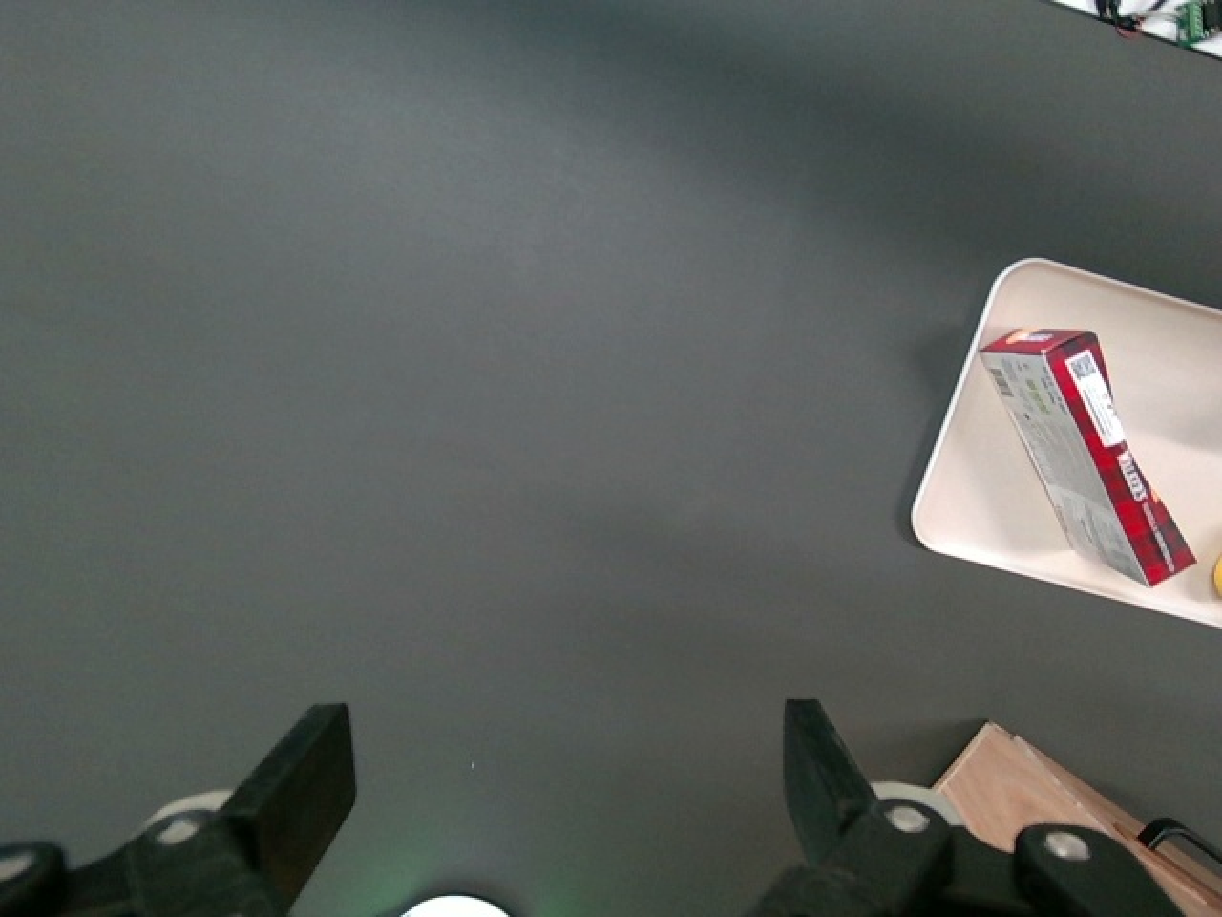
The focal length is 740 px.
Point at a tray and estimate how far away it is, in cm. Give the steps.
Pixel: (982, 511)
Edge pixels: (1062, 585), (1142, 288)
Size in the image = √((1142 − 1062)² + (585 − 288)²) = 308 px
Real size ≈ 27.0 cm
Distance = focal length × real size / size in the image = 740 × 27.0 / 308 = 64.9 cm
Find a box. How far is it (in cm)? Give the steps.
Pixel: (1051, 371)
Edge pixels: (1031, 332), (1152, 585)
Size in the image = √((1152 − 1031)² + (585 − 332)²) = 280 px
Real size ≈ 21.6 cm
Distance = focal length × real size / size in the image = 740 × 21.6 / 280 = 57.1 cm
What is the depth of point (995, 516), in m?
0.670
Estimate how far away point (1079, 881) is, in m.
0.088
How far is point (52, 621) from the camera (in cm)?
69.6
